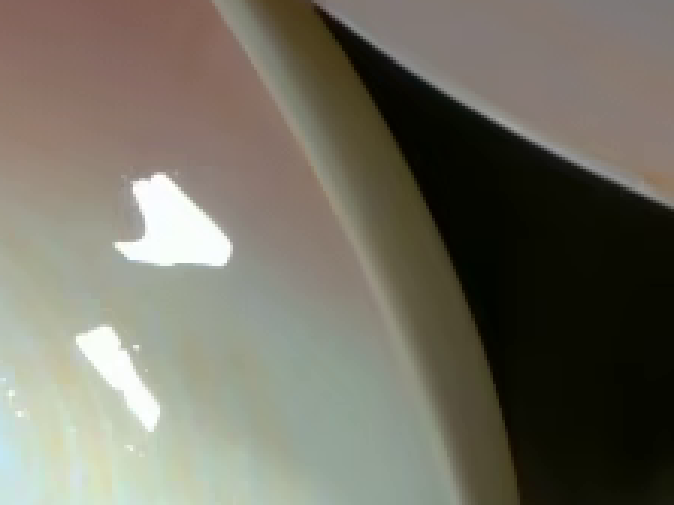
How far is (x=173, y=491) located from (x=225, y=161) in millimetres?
45

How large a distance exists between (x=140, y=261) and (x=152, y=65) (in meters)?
0.023

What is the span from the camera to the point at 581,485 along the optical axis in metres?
0.100

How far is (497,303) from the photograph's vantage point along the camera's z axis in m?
0.098

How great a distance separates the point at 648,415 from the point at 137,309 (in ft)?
0.200

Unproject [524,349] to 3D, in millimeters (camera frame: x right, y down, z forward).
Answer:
(19, 10, 98)

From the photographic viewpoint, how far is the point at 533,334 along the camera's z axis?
9.7 cm

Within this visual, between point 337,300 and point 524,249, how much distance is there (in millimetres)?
21

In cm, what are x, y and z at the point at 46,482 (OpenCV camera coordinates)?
(-3.8, 3.1, 13.9)

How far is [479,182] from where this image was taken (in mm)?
94

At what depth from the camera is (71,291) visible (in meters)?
0.126

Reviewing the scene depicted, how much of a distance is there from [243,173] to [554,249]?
0.110 feet

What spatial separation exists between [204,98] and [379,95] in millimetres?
19

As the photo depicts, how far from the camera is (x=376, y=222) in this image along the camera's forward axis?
9.5 centimetres

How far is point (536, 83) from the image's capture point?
0.069 meters

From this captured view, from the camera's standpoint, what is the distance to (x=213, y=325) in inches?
4.51

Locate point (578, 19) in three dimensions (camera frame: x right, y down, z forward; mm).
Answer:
(17, -17, 70)

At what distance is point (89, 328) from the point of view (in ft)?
0.416
